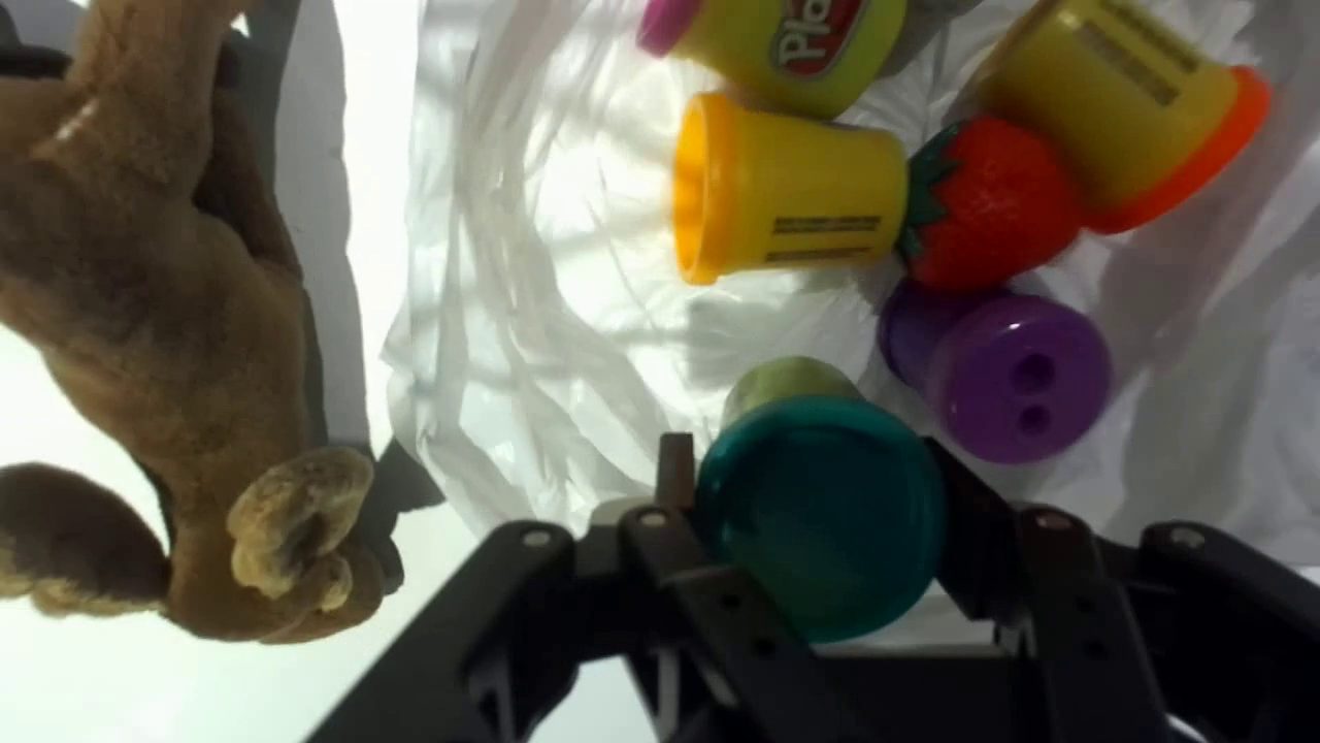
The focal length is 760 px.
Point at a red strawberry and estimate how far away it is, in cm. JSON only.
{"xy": [995, 201], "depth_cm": 19.1}
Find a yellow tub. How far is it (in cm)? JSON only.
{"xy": [815, 195], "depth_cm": 19.4}
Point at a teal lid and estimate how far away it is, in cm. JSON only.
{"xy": [824, 538], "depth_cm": 15.3}
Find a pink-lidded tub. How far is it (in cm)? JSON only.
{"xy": [798, 46], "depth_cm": 18.3}
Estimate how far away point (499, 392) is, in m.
0.21
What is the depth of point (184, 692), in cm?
30.6
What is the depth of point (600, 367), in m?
0.25
